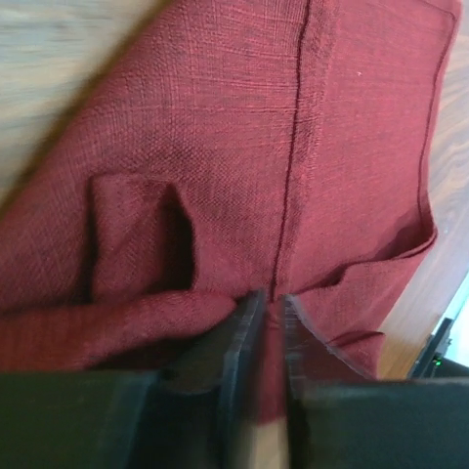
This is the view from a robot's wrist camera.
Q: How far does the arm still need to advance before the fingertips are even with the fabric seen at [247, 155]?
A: About 2.7 cm
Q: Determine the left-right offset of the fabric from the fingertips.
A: 0.7 cm to the left
